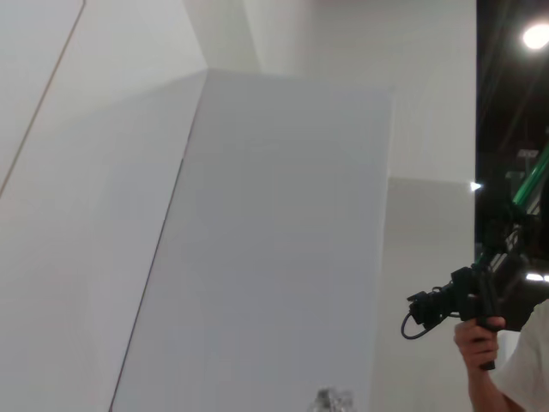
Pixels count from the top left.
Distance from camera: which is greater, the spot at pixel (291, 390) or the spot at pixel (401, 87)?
spot at pixel (401, 87)
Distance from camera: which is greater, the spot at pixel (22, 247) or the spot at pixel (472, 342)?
spot at pixel (472, 342)
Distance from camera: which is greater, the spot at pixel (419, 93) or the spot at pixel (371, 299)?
spot at pixel (419, 93)
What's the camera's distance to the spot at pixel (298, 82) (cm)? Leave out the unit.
103.4
